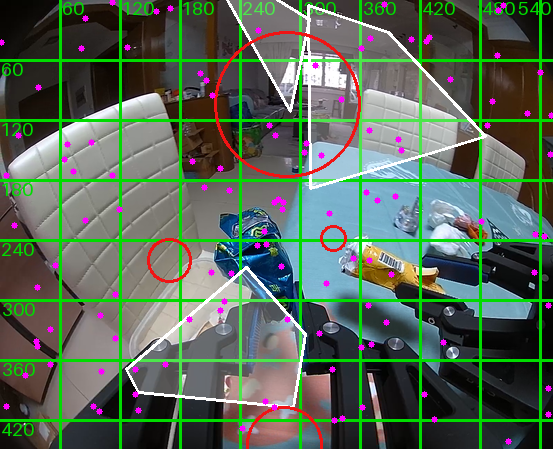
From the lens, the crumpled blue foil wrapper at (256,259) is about 10.0 cm away.
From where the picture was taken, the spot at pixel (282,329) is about 17.0 cm away.
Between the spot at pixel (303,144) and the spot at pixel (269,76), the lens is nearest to the spot at pixel (303,144).
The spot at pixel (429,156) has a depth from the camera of 59.9 cm.
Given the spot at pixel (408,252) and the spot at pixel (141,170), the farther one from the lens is the spot at pixel (141,170).
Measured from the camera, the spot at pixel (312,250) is 24.5 cm away.
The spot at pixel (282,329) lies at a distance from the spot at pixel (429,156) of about 79.9 cm.
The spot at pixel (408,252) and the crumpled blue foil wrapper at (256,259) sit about 22.9 cm from each other.
